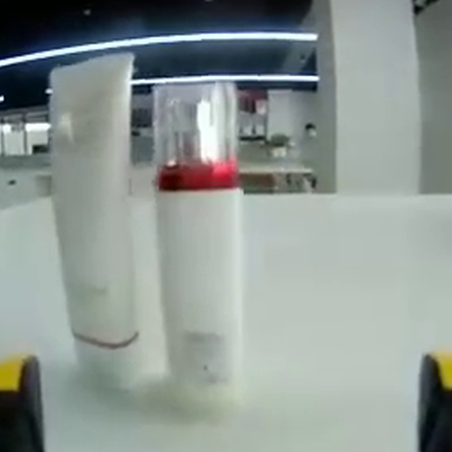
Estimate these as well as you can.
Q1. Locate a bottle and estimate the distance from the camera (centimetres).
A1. column 198, row 269, 16.3 centimeters

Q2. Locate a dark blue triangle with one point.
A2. No dark blue triangle in this image.

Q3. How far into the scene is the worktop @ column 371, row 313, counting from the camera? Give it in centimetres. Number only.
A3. 28.7

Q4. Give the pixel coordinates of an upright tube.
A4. column 94, row 216

